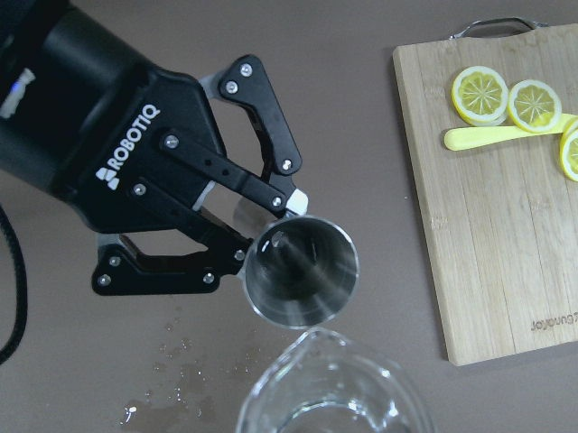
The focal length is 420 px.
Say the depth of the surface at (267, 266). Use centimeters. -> 20
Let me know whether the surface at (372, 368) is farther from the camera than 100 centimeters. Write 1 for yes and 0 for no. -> 0
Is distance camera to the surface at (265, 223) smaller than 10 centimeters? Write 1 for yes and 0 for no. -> 0
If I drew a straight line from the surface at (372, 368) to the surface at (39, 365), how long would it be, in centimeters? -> 32
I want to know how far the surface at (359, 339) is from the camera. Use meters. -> 0.42
